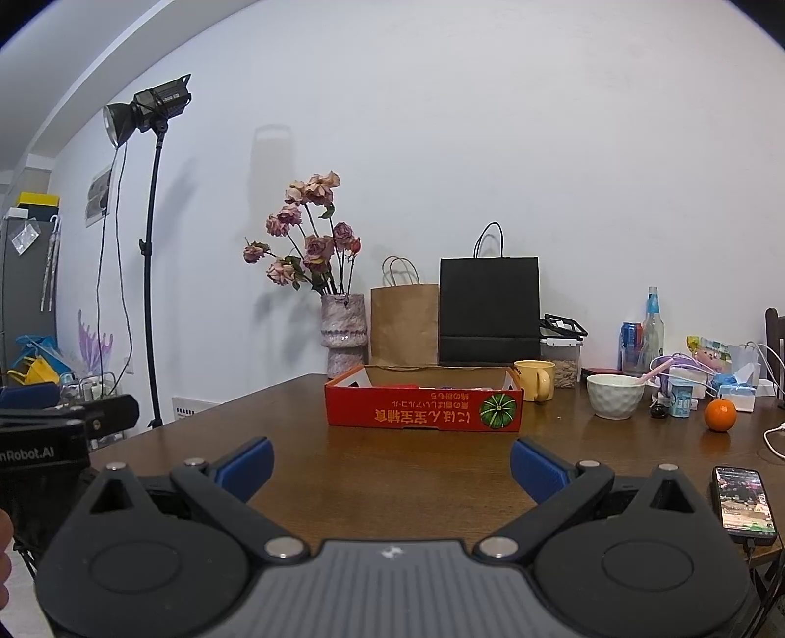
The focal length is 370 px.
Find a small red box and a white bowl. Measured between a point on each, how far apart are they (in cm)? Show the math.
Small red box: at (454, 399), depth: about 56.2 cm
White bowl: at (614, 395), depth: about 55.2 cm
Difference across the image: about 29.1 cm
Depth difference = 56.2 - 55.2 = 1.0 cm
Straight-line distance = sqrt(difference across the image^2 + depth difference^2) = sqrt(29.1^2 + 1.0^2) = 29.1 cm
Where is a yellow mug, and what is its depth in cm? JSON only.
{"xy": [535, 375], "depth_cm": 72.0}
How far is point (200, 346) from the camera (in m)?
1.31
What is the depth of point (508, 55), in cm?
82.8
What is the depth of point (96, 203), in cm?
149.9
